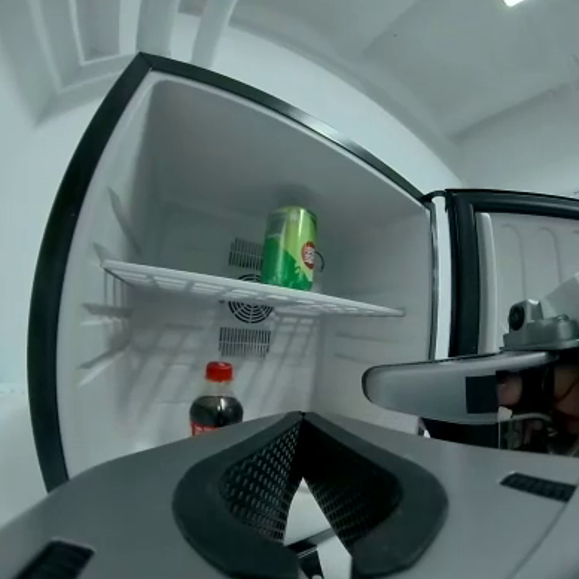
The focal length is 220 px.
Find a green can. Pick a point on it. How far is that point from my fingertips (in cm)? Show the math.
Where the fingertips would meet: at (315, 405), depth ≈ 11.0 cm
Green can: at (290, 247), depth ≈ 24.8 cm
Forward = object depth - fingertip depth = 24.8 - 11.0 = 13.8 cm
Right of the fingertips ≈ -1.9 cm
Down from the fingertips ≈ -11.5 cm
Total distance = √(forward² + right² + down²) = √(13.8² + (-1.9)² + (-11.5)²) = 18.1 cm
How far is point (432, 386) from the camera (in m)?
0.104
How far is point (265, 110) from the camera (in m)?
0.161
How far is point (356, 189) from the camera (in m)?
0.267
